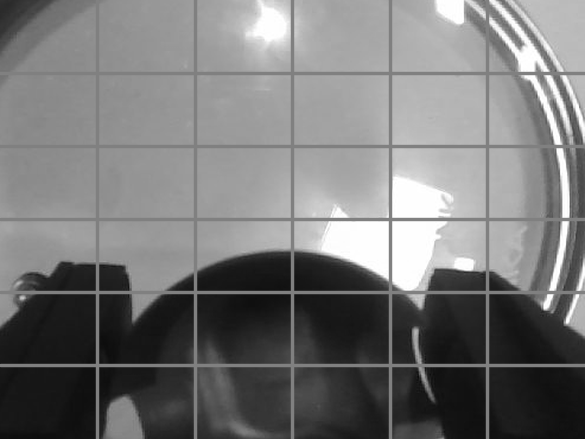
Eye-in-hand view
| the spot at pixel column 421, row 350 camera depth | 4 inches. |
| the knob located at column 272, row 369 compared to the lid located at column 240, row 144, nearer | The knob. |
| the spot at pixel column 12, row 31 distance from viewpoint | 5 inches. |
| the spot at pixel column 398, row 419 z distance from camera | 4 inches. |
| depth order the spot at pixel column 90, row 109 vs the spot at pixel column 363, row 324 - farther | The spot at pixel column 90, row 109. |
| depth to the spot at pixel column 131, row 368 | 4 inches. |
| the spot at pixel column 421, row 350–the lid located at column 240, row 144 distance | 3 inches. |
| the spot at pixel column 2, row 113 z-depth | 5 inches. |
